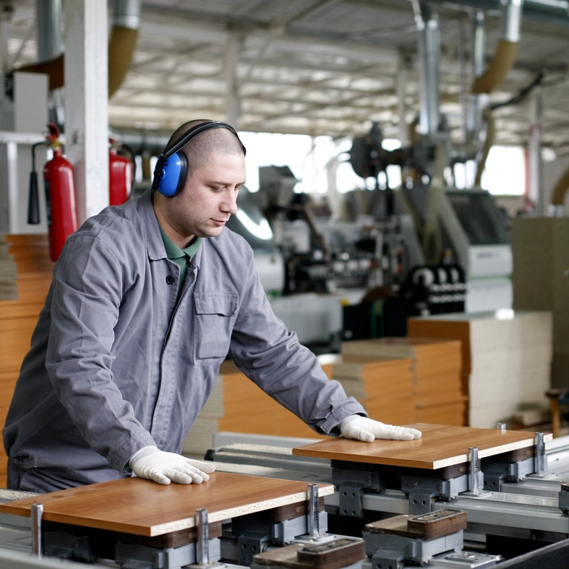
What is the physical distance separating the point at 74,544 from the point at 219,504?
0.85 ft

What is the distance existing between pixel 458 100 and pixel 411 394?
41.0 ft

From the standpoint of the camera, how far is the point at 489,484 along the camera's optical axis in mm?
2021

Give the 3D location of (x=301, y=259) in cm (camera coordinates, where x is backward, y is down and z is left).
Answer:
(-761, -22, -15)

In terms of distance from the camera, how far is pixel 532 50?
1384cm

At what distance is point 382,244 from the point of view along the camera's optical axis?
26.9 ft

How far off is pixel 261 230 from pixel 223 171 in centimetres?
509

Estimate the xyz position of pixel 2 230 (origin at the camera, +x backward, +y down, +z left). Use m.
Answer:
(-4.46, -0.27, 1.42)

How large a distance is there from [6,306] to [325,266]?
4.64m

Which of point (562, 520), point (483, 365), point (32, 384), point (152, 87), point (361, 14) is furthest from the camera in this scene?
point (152, 87)

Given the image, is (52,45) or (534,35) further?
(534,35)

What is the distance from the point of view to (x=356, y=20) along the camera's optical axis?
11.6 m

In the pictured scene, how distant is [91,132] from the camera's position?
3562mm

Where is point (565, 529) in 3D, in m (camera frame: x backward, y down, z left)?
(-1.65, 0.46, -0.52)

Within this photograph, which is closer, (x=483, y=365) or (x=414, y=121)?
(x=483, y=365)

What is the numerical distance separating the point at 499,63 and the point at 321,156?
1079 centimetres

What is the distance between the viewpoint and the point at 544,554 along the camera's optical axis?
1443 mm

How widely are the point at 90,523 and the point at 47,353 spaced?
0.50m

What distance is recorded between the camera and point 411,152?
8547 mm

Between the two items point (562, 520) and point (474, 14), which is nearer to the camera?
point (562, 520)

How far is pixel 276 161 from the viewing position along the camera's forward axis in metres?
18.7

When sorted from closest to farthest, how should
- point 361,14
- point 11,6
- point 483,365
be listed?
point 483,365 < point 11,6 < point 361,14

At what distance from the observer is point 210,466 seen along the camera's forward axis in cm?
176
